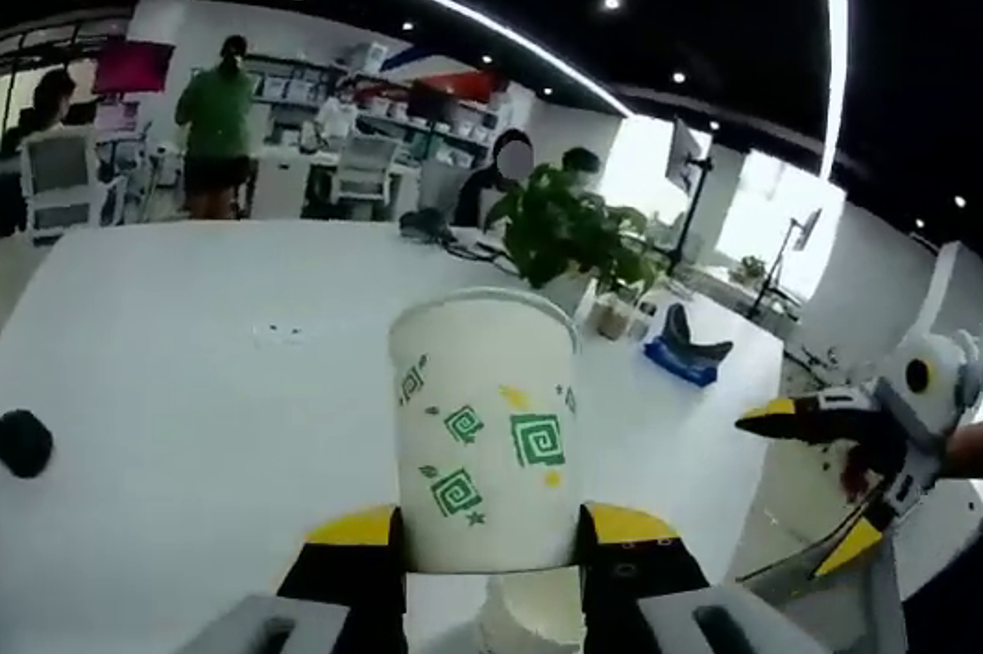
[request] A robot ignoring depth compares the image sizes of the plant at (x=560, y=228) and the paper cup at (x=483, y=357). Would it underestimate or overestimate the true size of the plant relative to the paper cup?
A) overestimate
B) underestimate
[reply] B)
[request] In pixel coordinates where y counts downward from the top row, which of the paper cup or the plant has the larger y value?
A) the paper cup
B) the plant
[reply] A)
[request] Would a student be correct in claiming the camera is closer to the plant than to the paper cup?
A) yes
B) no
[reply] B)
